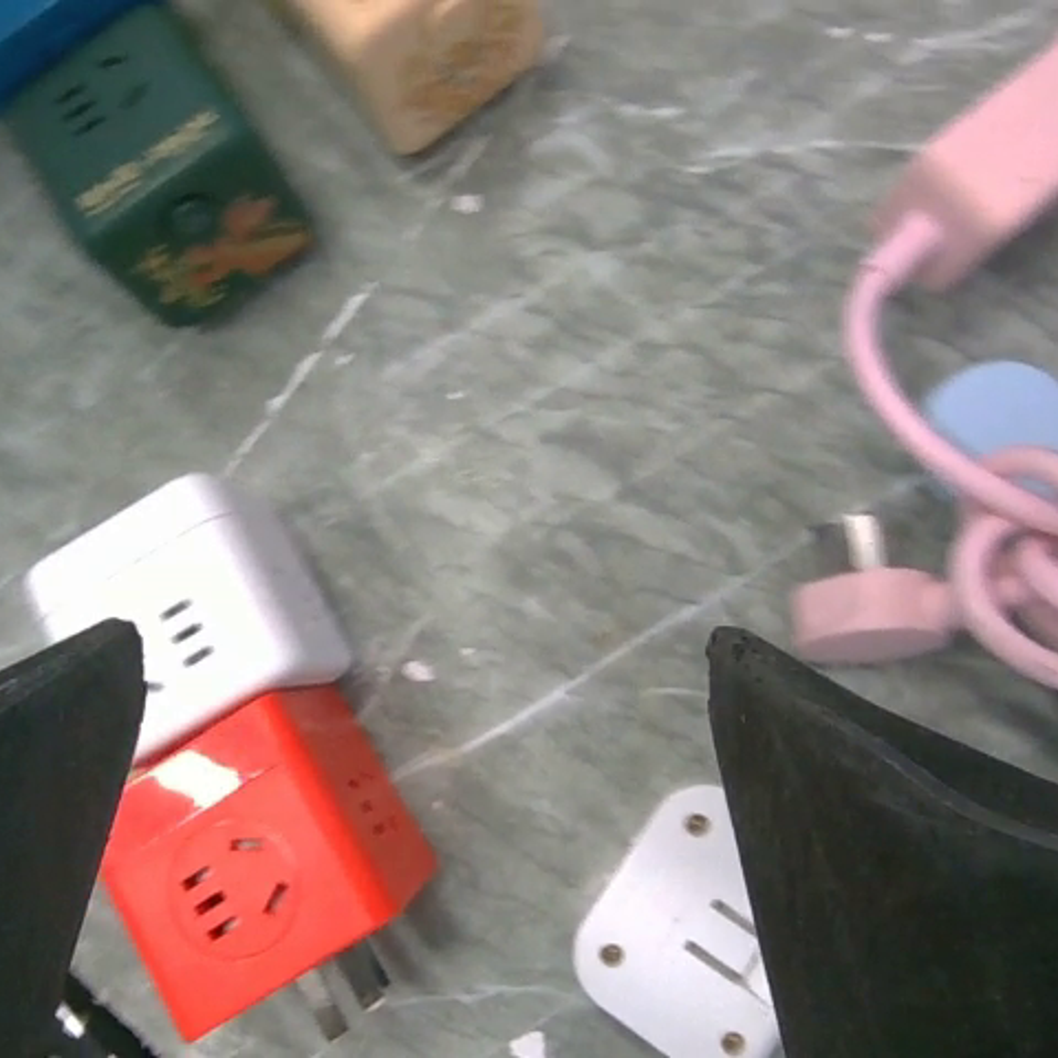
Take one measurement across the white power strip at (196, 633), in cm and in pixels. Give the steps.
True span ≈ 5.6 cm
Opposite edges: (126, 510), (238, 707)
Span in pixels = √((238 - 126)² + (707 - 510)²) = 227 px
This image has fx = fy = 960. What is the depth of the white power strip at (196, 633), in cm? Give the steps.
Distance = focal length × true span / span in pixels = 960 × 5.6 / 227 = 23.7 cm
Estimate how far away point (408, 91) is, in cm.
26.5
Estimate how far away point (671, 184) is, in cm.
28.6
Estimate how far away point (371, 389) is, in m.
0.291
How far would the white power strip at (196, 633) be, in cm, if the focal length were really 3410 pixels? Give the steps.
Distance = focal length × true span / span in pixels = 3410 × 5.6 / 227 = 84.1 cm
